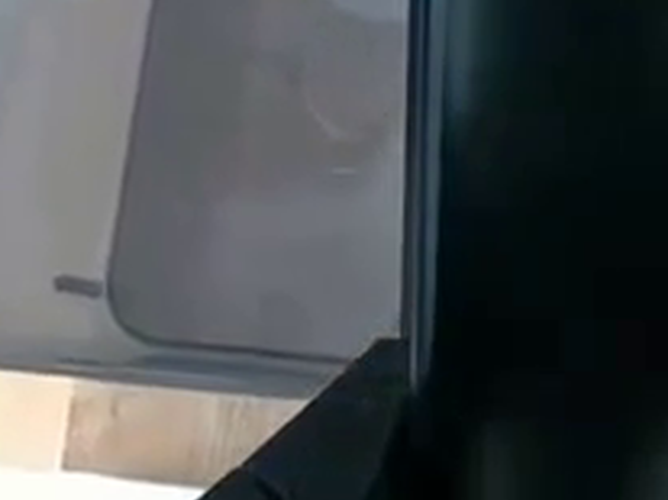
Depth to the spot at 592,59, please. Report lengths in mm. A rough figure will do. 67
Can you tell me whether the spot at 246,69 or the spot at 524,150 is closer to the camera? spot at 524,150
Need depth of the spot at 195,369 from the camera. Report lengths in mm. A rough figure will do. 330
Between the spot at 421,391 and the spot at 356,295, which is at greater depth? spot at 356,295
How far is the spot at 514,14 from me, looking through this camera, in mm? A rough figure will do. 66
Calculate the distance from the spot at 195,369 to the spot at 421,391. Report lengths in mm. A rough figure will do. 258
